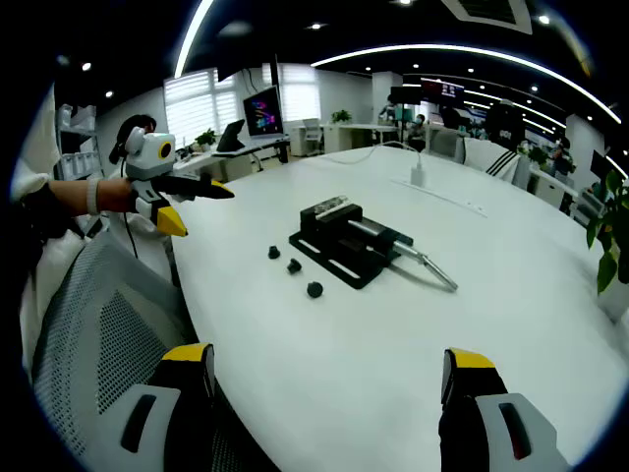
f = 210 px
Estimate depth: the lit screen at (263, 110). 78.2 cm
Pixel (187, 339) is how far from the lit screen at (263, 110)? 96.4 cm
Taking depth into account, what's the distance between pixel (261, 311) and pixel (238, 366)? 7.1 cm
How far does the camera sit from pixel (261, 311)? 22.3 cm
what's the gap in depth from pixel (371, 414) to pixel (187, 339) 8.0 cm
